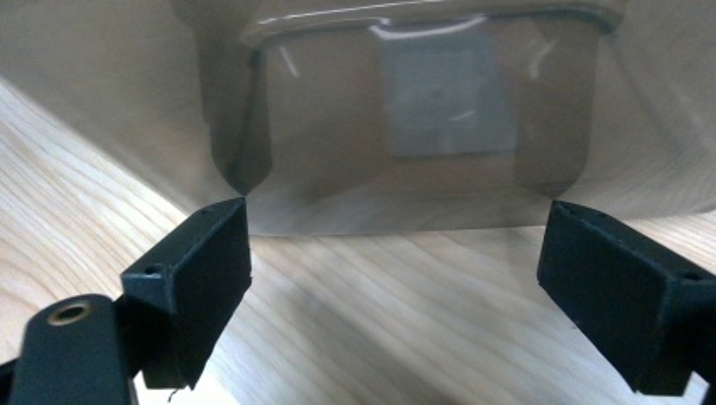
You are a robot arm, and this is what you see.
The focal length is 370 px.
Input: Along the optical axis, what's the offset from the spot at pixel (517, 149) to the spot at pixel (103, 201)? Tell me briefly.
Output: 67mm more distance.
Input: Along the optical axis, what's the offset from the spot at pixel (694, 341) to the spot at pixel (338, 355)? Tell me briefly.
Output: 51mm more distance.
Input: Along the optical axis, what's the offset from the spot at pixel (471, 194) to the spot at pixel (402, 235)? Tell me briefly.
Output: 31mm more distance.
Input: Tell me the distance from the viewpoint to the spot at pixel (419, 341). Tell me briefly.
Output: About 112mm.
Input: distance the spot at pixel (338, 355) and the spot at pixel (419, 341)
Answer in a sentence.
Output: The distance is about 25mm.
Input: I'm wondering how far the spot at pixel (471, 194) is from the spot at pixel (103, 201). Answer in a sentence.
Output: That's roughly 143mm.
